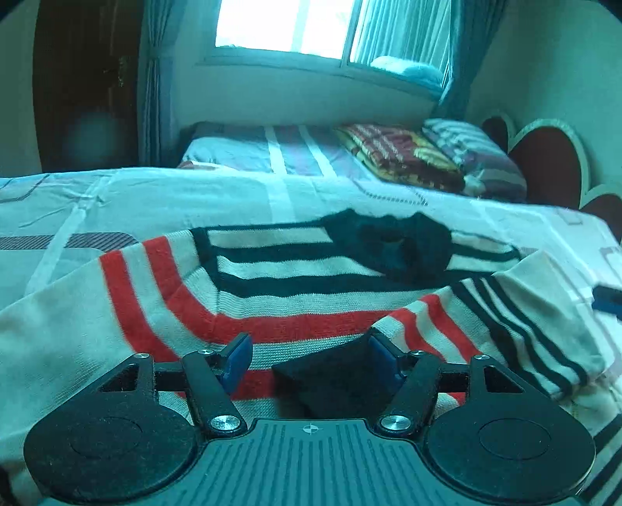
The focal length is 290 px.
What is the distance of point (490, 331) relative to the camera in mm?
202

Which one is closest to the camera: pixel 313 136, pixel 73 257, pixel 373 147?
pixel 73 257

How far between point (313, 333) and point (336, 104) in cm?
176.1

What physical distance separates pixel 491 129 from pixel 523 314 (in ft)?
6.888

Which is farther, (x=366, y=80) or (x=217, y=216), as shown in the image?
(x=366, y=80)

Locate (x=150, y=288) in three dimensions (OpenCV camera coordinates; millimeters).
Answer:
(-117, 12, 190)

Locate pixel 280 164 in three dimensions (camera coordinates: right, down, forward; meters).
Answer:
(-0.126, -0.435, 1.121)

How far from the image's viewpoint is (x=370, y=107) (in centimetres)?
163.0

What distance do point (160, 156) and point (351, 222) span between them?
1548mm

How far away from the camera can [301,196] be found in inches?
12.53

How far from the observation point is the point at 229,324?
0.183 metres

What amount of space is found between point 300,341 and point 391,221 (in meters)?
0.181

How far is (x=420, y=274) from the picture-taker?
251mm

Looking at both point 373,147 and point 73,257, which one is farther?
point 373,147

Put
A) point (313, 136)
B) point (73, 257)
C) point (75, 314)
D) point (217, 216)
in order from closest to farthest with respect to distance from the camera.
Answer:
1. point (75, 314)
2. point (73, 257)
3. point (217, 216)
4. point (313, 136)

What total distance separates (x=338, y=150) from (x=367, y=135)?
179mm

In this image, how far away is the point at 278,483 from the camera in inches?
1.83

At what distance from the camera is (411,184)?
3.953 feet

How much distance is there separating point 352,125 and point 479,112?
3.641 feet

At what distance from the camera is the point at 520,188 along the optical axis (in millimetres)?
1272

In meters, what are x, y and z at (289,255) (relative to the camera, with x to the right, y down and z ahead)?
(-0.018, -0.014, 0.241)

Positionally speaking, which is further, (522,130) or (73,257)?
(522,130)

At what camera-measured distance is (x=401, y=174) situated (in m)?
1.165
